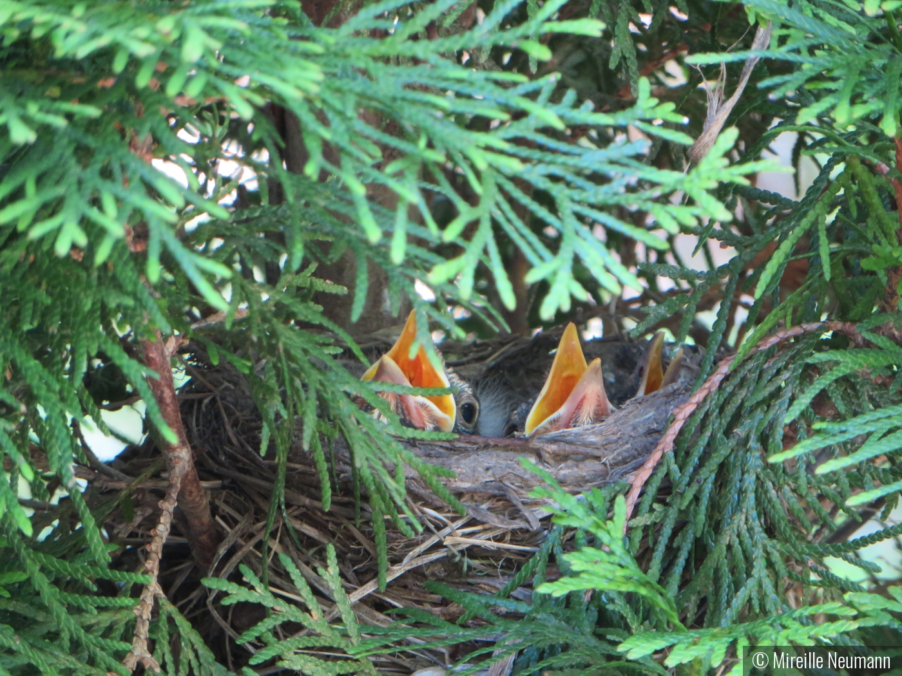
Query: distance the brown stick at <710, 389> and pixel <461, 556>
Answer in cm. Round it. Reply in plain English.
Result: I'd say 9 centimetres.
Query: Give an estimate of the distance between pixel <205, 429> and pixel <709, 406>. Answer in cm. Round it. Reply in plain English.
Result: Somewhere around 17 centimetres.
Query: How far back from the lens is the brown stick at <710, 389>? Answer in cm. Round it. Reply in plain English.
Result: Its depth is about 35 centimetres.
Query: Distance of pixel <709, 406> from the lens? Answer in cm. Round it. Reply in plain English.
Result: Approximately 35 centimetres.
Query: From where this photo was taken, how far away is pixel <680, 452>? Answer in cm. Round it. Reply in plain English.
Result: Looks like 35 centimetres.
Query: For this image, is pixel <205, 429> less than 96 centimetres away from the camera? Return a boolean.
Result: True
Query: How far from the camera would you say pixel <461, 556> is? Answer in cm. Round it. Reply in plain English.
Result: Approximately 37 centimetres.
